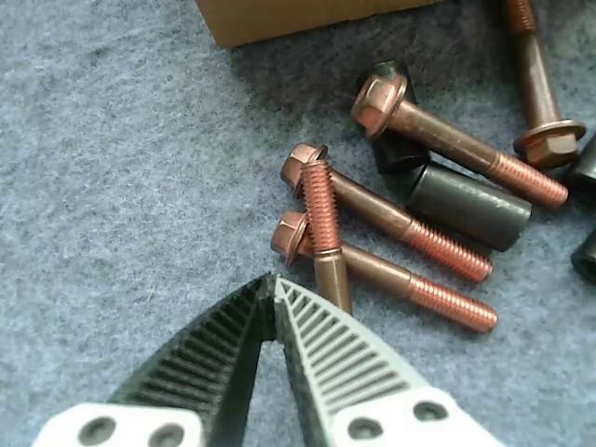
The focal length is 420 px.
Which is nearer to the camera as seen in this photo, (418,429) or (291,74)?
(418,429)

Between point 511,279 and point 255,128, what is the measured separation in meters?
0.104

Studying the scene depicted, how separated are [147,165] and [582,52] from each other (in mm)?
163

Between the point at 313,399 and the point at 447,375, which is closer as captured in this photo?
the point at 313,399

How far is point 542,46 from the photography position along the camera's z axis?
0.495 feet

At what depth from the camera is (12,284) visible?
158 mm

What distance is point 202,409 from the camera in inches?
3.09

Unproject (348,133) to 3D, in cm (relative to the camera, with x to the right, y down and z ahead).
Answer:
(1.8, -3.3, 15.3)

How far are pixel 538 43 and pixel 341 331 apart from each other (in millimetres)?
121

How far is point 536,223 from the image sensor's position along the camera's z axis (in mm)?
140

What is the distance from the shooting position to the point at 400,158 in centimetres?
13.3

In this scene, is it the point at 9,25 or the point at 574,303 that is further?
the point at 9,25

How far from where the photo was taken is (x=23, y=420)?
0.149 m

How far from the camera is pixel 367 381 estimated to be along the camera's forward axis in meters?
0.084

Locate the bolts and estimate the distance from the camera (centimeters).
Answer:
(402,223), 13.5 centimeters

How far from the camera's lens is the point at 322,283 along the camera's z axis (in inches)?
4.95

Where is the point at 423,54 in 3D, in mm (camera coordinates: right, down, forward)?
(46, -62, 155)
